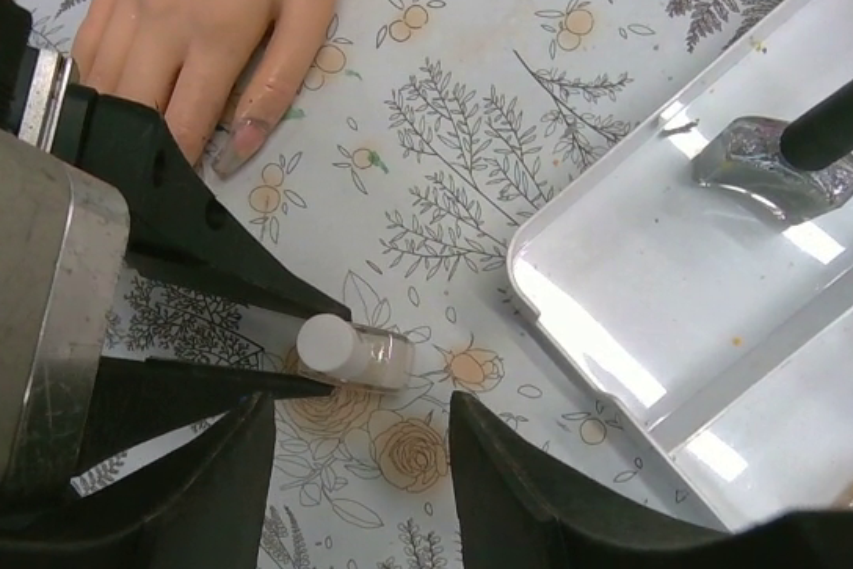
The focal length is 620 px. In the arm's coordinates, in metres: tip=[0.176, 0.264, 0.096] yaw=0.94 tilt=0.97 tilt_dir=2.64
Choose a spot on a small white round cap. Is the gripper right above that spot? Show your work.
Small white round cap: at (331, 348)
Where the gripper would land: (404, 398)
Offset right in the picture: about -0.010 m
Offset up in the picture: about 0.016 m
Picture right, in the arm's axes = (cos(yaw), sin(yaw)) = (cos(0.94), sin(0.94)) = (0.590, 0.808)
Picture up, in the arm's axes = (-sin(yaw), cos(yaw)) = (-0.808, 0.590)
Move = offset right * picture right + offset up * picture up = -0.010 * (0.590, 0.808) + 0.016 * (-0.808, 0.590) = (-0.019, 0.001) m
Goal = tip + move = (0.176, 0.264) + (-0.019, 0.001) = (0.157, 0.265) m
Distance to move = sqrt((-0.019)^2 + 0.001^2) = 0.019 m
Lined up (within 0.02 m)? 0.019 < 0.02, so yes
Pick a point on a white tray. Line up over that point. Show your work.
White tray: at (715, 320)
Where the gripper would land: (404, 398)
Offset right in the picture: about 0.107 m
Offset up in the picture: about 0.028 m
Picture right, in the arm's axes = (cos(yaw), sin(yaw)) = (cos(0.94), sin(0.94)) = (0.590, 0.808)
Picture up, in the arm's axes = (-sin(yaw), cos(yaw)) = (-0.808, 0.590)
Move = offset right * picture right + offset up * picture up = 0.107 * (0.590, 0.808) + 0.028 * (-0.808, 0.590) = (0.041, 0.103) m
Goal = tip + move = (0.176, 0.264) + (0.041, 0.103) = (0.217, 0.367) m
Distance to move = sqrt(0.041^2 + 0.103^2) = 0.111 m
Lined up to begin with (within 0.02 m)? 0.111 >= 0.02, so no
